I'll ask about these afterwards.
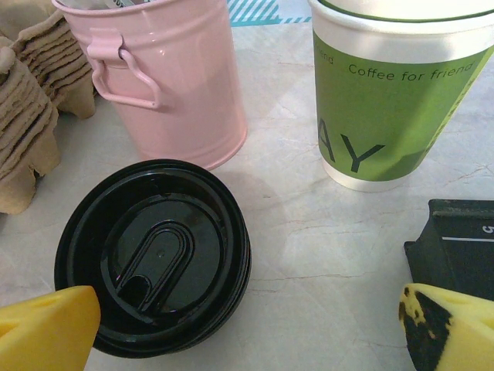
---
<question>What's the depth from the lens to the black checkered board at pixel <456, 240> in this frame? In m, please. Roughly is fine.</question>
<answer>0.13 m</answer>
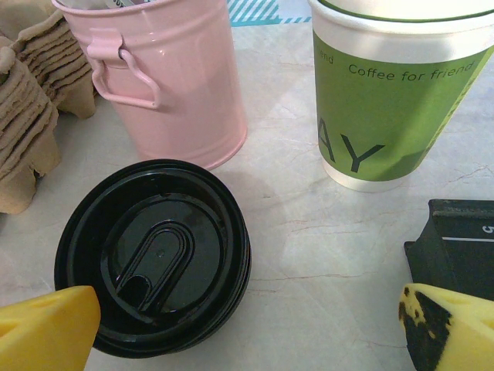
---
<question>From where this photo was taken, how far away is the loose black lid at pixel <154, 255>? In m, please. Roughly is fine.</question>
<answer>0.15 m</answer>
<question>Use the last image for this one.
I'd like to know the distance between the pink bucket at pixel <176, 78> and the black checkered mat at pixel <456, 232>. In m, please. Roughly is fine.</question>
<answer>0.15 m</answer>
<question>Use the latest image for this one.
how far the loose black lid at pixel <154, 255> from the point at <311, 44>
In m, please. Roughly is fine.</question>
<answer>0.28 m</answer>
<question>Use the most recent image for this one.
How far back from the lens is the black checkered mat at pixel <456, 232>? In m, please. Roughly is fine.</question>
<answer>0.13 m</answer>
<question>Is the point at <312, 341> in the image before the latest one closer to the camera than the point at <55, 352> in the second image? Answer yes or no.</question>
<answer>No</answer>
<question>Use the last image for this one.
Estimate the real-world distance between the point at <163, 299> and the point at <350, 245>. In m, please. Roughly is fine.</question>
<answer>0.11 m</answer>
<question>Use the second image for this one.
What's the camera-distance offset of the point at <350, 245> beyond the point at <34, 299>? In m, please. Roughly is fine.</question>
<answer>0.09 m</answer>
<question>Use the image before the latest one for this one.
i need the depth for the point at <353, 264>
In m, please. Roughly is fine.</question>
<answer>0.17 m</answer>
